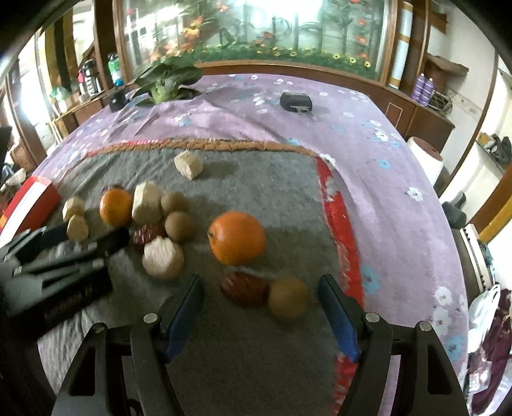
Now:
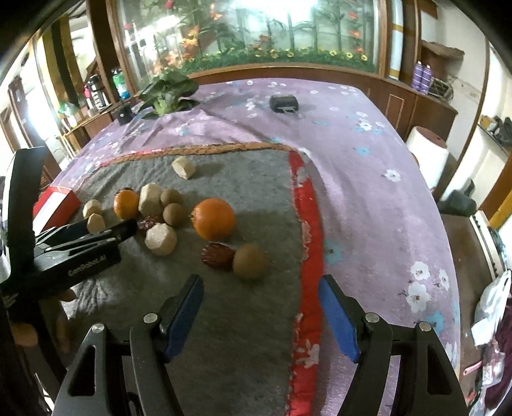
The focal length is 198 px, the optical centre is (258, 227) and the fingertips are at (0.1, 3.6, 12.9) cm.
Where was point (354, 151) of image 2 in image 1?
[376, 164]
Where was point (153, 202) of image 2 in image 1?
[151, 208]
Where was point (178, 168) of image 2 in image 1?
[181, 165]
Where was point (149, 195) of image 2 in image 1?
[146, 198]
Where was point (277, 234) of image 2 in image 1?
[311, 258]
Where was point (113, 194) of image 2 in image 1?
[99, 191]
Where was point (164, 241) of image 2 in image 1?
[170, 264]
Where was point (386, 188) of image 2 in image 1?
[411, 207]
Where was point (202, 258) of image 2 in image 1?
[226, 292]
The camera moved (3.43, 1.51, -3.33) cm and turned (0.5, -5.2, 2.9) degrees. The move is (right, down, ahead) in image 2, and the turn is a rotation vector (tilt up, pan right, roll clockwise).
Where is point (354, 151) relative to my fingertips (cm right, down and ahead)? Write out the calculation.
Match in image 1: (376, 164)
Lens distortion: too large to triangulate
Depth by eye ≈ 22.7 cm
Right of the camera ≈ 12.9 cm
Down from the camera ≈ -10.1 cm
From the fingertips = (right, down, depth) − fingertips = (12.9, -10.1, 22.7) − (0.1, 3.6, 12.9) = (12.8, -13.7, 9.8) cm
Between the fingers? no
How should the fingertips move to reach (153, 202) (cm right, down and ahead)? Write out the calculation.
Match in image 1: (151, 208)
Lens distortion: too large to triangulate
Depth by eye ≈ 17.6 cm
Right of the camera ≈ -10.4 cm
Down from the camera ≈ -2.5 cm
From the fingertips = (right, down, depth) − fingertips = (-10.4, -2.5, 17.6) − (0.1, 3.6, 12.9) = (-10.5, -6.1, 4.7) cm
Between the fingers? no
